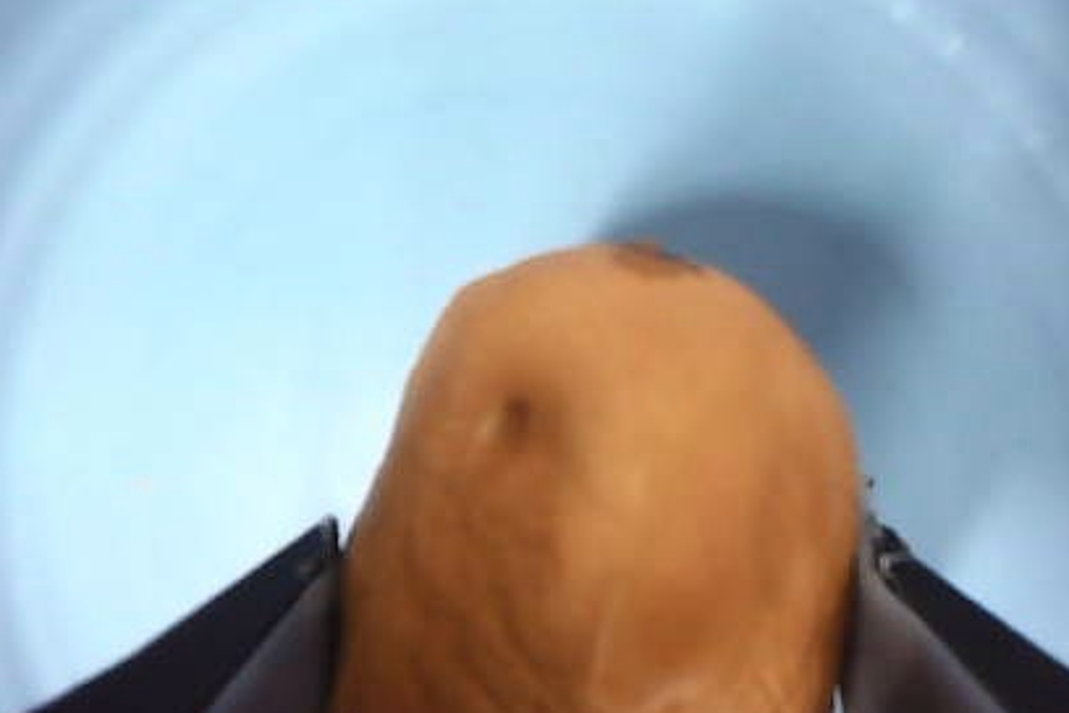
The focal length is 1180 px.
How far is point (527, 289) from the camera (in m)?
0.110
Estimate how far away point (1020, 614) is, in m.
0.149
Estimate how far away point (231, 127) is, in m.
0.162
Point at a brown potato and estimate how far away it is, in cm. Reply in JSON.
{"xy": [598, 575], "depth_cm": 9.6}
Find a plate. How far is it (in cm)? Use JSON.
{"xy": [389, 1], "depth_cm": 15.8}
